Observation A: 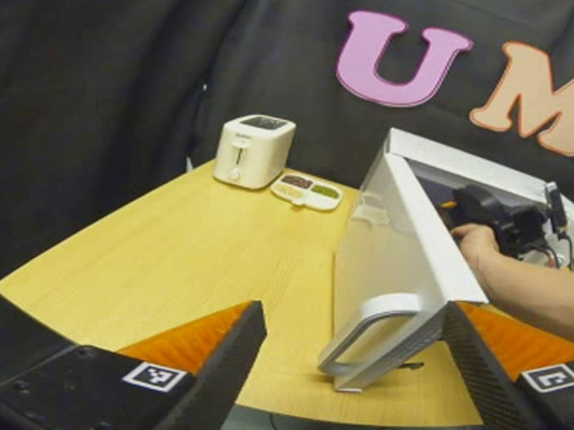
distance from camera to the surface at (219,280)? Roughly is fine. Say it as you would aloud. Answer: forty-six centimetres
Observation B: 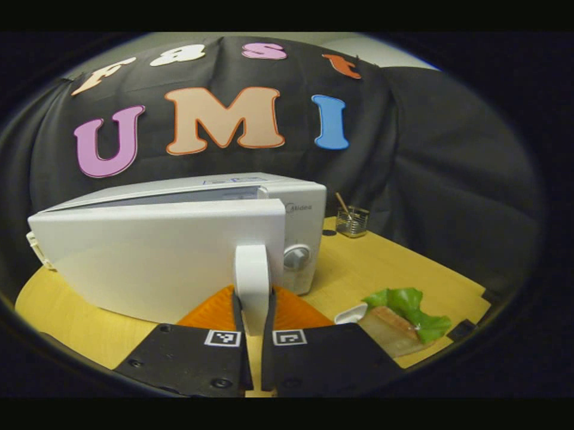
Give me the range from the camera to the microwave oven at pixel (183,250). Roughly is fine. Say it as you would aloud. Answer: fourteen centimetres
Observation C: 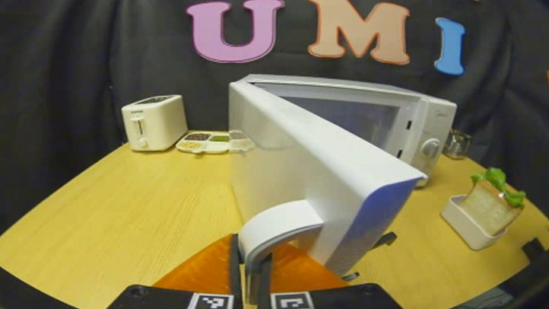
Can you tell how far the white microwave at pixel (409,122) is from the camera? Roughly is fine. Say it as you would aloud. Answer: forty-four centimetres
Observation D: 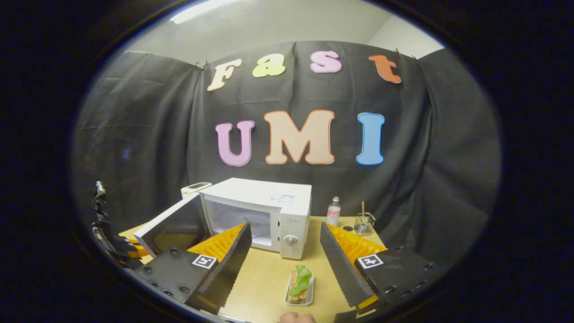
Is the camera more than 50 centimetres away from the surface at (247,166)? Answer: yes
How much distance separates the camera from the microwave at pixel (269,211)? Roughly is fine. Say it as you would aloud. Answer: forty centimetres
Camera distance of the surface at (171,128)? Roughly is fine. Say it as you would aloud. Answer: seventy-one centimetres
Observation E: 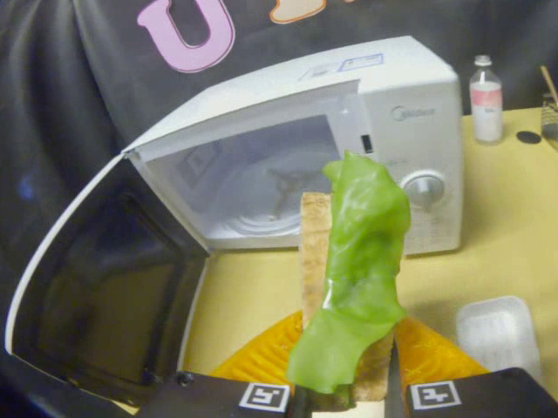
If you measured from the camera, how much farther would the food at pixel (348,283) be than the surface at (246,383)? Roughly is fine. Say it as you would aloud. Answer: two centimetres
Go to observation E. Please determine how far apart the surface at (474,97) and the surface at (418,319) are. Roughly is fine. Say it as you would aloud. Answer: forty-two centimetres
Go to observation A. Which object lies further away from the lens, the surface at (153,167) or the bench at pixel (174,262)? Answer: the surface at (153,167)
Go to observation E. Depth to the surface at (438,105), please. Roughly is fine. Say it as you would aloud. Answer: seventeen centimetres
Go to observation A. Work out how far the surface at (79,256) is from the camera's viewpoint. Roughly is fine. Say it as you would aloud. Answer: forty centimetres
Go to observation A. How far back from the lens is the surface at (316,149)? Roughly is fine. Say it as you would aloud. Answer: ninety centimetres
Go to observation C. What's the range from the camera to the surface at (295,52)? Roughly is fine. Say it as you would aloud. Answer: sixty-eight centimetres
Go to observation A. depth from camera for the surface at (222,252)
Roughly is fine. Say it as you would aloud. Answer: fifty-two centimetres
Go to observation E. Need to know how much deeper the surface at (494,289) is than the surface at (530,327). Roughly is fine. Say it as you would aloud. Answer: six centimetres
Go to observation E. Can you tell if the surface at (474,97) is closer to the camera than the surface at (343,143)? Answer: no
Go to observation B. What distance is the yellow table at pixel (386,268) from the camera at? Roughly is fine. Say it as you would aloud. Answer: forty-one centimetres
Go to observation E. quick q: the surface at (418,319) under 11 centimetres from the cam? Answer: no
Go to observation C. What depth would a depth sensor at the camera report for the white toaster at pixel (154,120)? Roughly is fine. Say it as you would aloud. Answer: fifty-six centimetres
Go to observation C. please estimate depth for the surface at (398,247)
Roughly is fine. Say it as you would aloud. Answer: thirty-three centimetres
